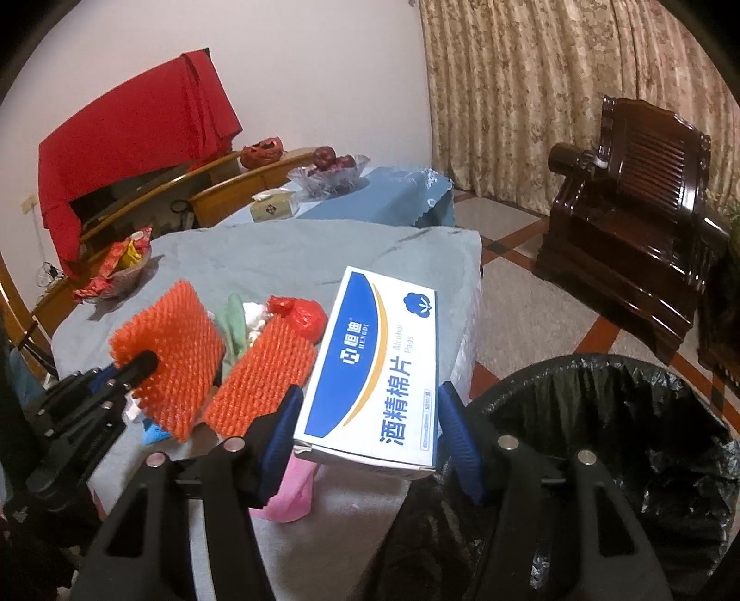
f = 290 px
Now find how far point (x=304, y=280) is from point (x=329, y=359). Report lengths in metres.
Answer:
Estimated: 0.345 metres.
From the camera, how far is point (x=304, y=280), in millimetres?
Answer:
That's 439 millimetres.
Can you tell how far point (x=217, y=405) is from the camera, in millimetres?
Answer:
Maybe 209 millimetres.
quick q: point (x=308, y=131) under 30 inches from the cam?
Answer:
No.
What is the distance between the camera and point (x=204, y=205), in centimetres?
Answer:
116.3 centimetres from the camera.
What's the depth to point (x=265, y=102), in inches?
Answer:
I'd say 53.0 inches.
